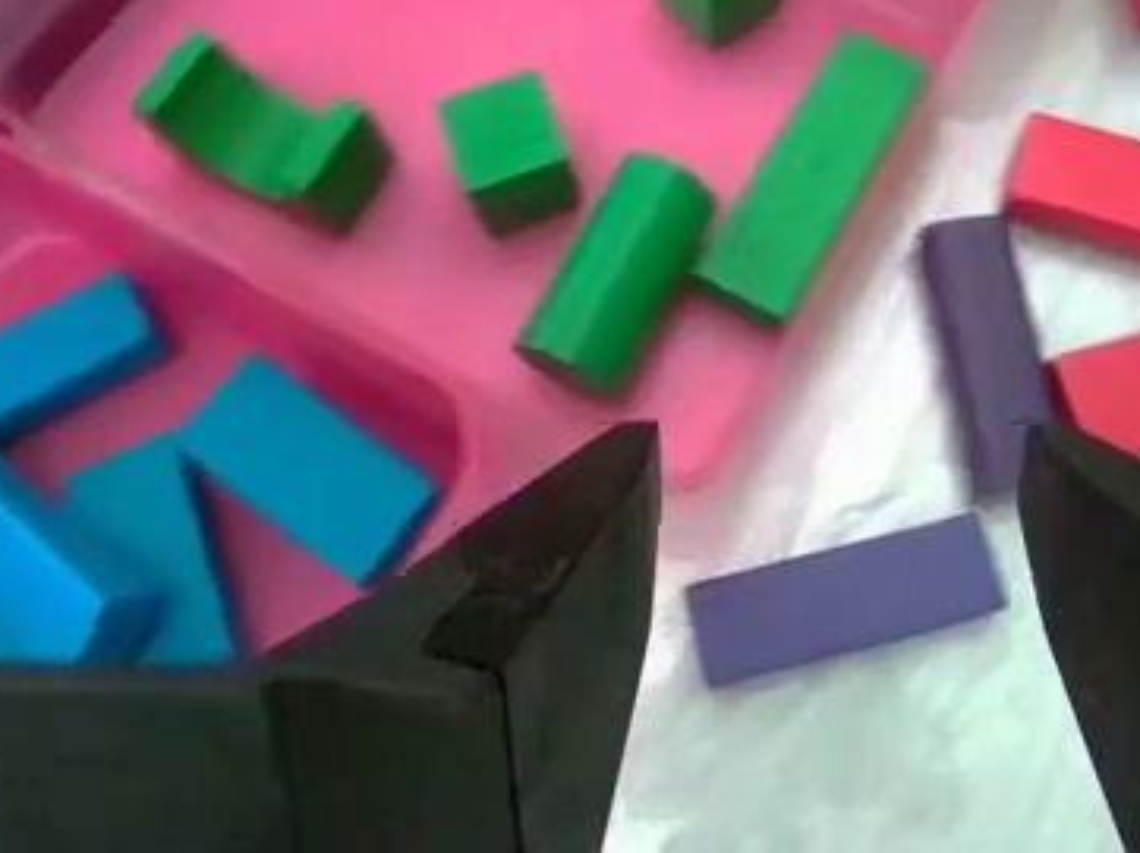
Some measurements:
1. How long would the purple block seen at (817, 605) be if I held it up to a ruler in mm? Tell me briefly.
around 75 mm
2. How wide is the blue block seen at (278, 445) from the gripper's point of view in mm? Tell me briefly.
Maybe 28 mm.
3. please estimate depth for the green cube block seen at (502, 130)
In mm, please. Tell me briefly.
It's 273 mm away.
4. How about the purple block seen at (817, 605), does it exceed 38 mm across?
Nope.
